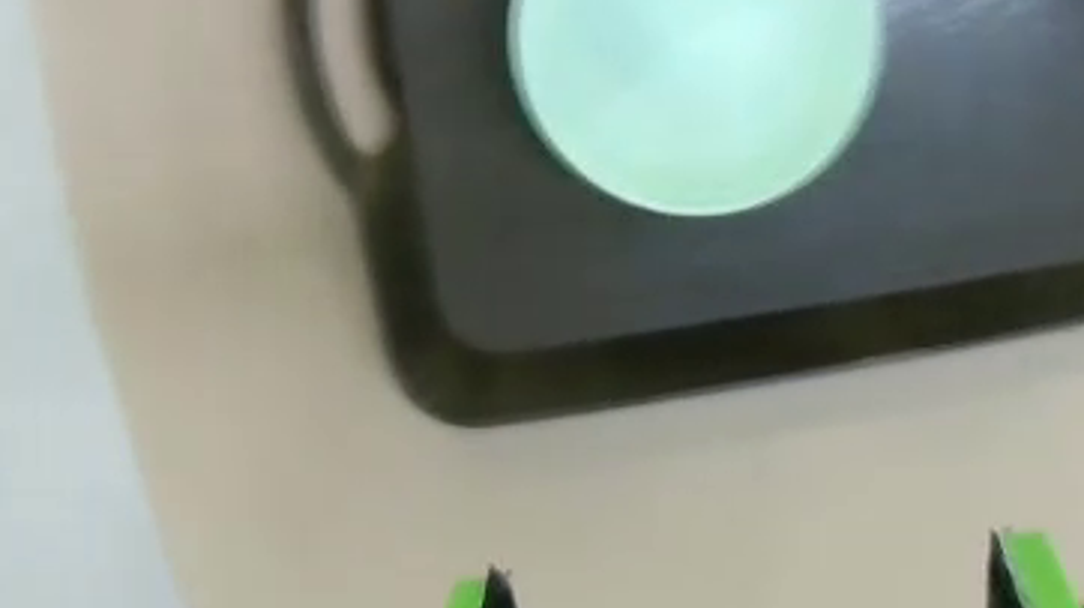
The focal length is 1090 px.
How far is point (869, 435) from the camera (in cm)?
46.6
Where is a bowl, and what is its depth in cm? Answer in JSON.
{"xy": [696, 28], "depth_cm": 36.0}
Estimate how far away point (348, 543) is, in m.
0.407
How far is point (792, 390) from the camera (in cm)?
44.9
